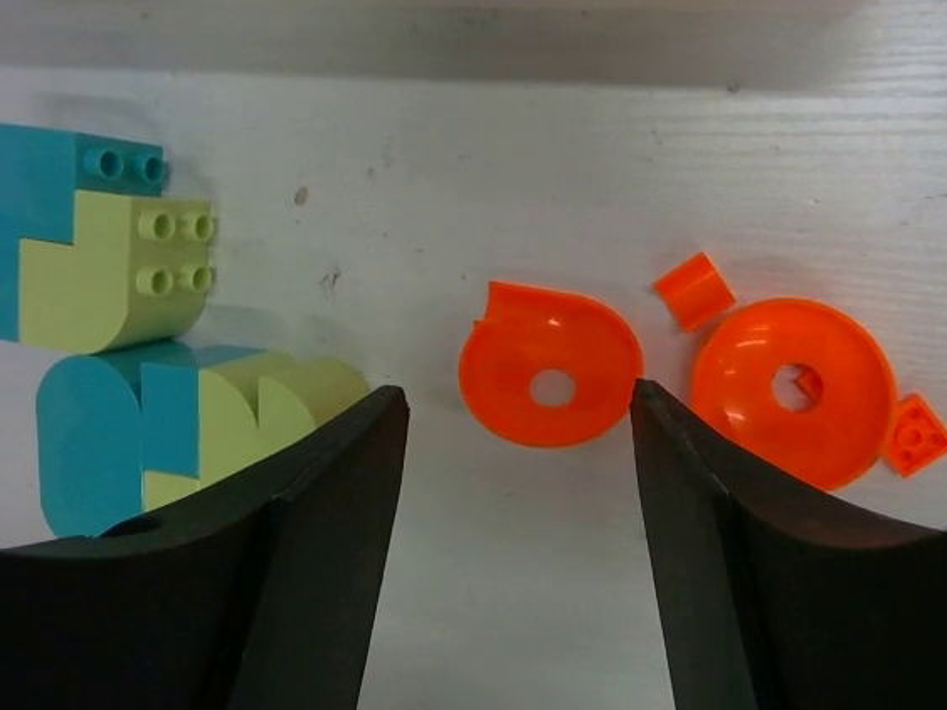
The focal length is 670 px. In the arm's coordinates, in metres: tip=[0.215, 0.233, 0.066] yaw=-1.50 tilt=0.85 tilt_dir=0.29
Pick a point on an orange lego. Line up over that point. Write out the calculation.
Orange lego: at (920, 439)
Where the gripper would land: (555, 373)
Error right in the picture ≈ 0.094 m
Error up in the picture ≈ -0.016 m
Picture right, in the arm's axes = (cos(yaw), sin(yaw)) = (cos(-1.50), sin(-1.50)) = (0.071, -0.997)
Picture up, in the arm's axes = (-sin(yaw), cos(yaw)) = (0.997, 0.071)
Move = error right × picture right + error up × picture up = 0.094 × (0.071, -0.997) + (-0.016) × (0.997, 0.071) = (-0.009, -0.095) m
Goal = tip + move = (0.215, 0.233) + (-0.009, -0.095) = (0.206, 0.138) m
Distance to move = √((-0.009)² + (-0.095)²) = 0.095 m
Lined up before the move (within 0.02 m)? 0.095 ≥ 0.02, so no
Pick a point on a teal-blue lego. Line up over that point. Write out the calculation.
Teal-blue lego: at (46, 164)
Where the gripper would land: (555, 373)
Error right in the picture ≈ -0.140 m
Error up in the picture ≈ 0.060 m
Picture right, in the arm's axes = (cos(yaw), sin(yaw)) = (cos(-1.50), sin(-1.50)) = (0.071, -0.997)
Picture up, in the arm's axes = (-sin(yaw), cos(yaw)) = (0.997, 0.071)
Move = error right × picture right + error up × picture up = -0.140 × (0.071, -0.997) + 0.060 × (0.997, 0.071) = (0.050, 0.144) m
Goal = tip + move = (0.215, 0.233) + (0.050, 0.144) = (0.265, 0.377) m
Distance to move = √(0.050² + 0.144²) = 0.152 m
Lined up before the move (within 0.02 m)? 0.152 ≥ 0.02, so no
